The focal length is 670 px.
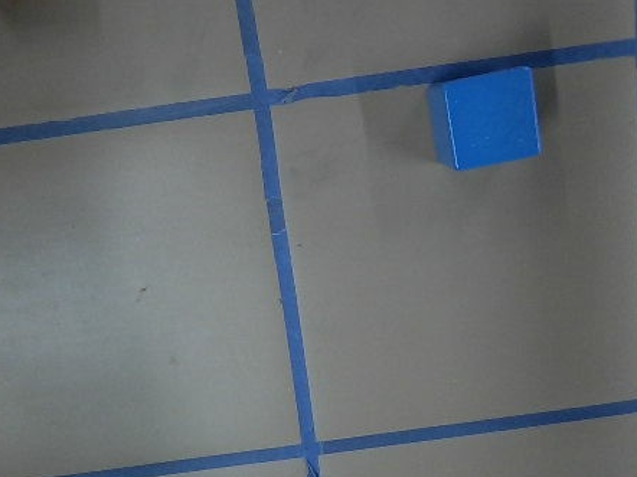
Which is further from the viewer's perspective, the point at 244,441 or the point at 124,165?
the point at 244,441

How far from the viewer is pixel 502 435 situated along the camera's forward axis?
1.522 feet

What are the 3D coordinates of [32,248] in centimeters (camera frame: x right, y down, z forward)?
(-18.4, 0.7, 42.9)

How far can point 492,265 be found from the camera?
0.441 metres

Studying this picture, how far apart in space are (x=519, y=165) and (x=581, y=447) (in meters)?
0.205

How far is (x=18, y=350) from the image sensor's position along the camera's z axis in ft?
1.450

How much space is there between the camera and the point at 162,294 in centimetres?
43.8

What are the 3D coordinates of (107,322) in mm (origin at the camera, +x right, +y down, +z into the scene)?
(-140, 55, 440)

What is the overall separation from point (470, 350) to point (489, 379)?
0.025m

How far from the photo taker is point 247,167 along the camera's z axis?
0.424 meters

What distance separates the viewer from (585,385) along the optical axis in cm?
45.9

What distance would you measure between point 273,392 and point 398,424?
3.53 inches

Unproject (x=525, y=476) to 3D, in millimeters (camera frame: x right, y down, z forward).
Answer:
(146, 168, 471)

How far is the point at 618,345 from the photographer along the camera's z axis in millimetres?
454

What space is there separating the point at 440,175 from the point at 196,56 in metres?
0.167

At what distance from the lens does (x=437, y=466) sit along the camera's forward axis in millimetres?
467

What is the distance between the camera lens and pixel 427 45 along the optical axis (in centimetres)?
41.3

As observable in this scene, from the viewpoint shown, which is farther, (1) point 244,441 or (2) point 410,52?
(1) point 244,441

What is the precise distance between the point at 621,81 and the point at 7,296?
0.413 meters

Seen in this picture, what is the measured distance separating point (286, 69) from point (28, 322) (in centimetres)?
23.5

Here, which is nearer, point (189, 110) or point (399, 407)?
point (189, 110)
